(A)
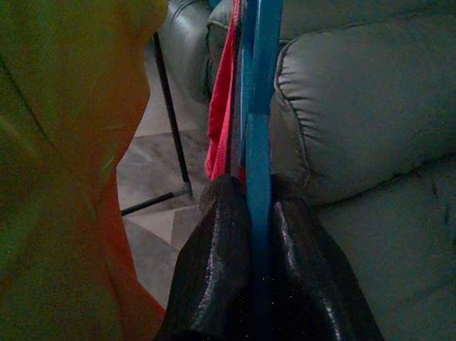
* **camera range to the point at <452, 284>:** 15.2 inches
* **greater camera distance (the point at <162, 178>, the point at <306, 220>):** the point at <162, 178>
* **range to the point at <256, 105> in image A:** 3.3 inches
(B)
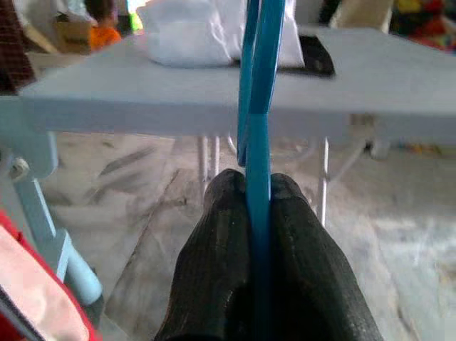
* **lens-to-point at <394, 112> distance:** 12.6 inches
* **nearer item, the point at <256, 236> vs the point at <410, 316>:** the point at <256, 236>
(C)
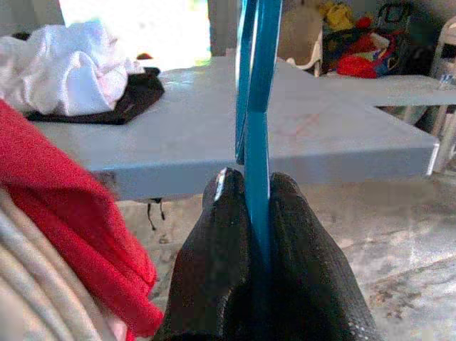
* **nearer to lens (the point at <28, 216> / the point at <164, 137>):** the point at <28, 216>
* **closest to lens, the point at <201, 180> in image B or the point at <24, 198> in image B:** the point at <24, 198> in image B
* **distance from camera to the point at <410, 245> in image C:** 45.3 inches
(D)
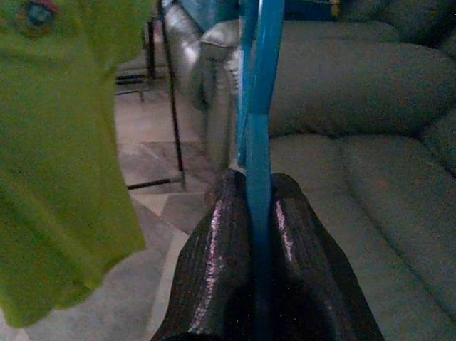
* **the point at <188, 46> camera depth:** 34.8 inches
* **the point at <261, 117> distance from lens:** 3.6 inches
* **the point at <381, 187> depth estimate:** 21.4 inches
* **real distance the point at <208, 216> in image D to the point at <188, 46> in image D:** 35.8 inches
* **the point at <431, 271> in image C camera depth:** 40.8 inches
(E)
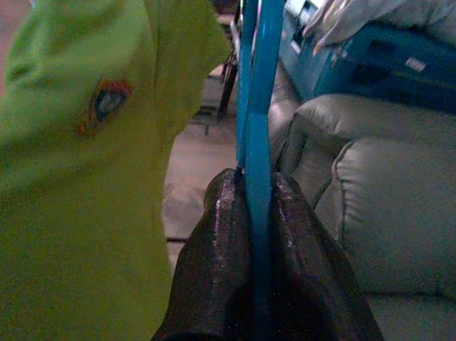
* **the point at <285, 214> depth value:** 2.7 inches
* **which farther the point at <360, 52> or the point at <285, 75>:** the point at <285, 75>
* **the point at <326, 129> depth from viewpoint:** 22.2 inches
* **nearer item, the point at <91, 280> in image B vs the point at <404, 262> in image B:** the point at <91, 280> in image B
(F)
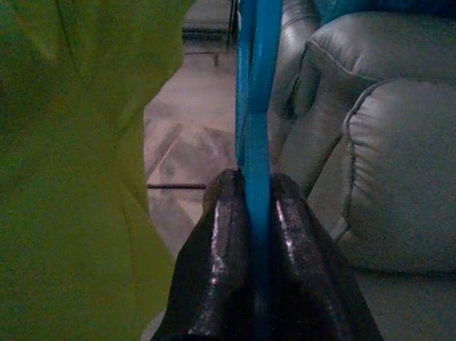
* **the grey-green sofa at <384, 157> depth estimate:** 12.7 inches
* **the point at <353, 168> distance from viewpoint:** 13.4 inches
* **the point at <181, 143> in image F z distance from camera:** 38.3 inches
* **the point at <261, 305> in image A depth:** 2.6 inches
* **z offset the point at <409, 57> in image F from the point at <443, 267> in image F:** 2.9 inches
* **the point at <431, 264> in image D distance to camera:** 17.2 inches
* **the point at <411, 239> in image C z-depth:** 46.4 inches
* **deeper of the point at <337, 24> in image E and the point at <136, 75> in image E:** the point at <337, 24> in image E
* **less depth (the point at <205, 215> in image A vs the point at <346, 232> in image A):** the point at <205, 215> in image A
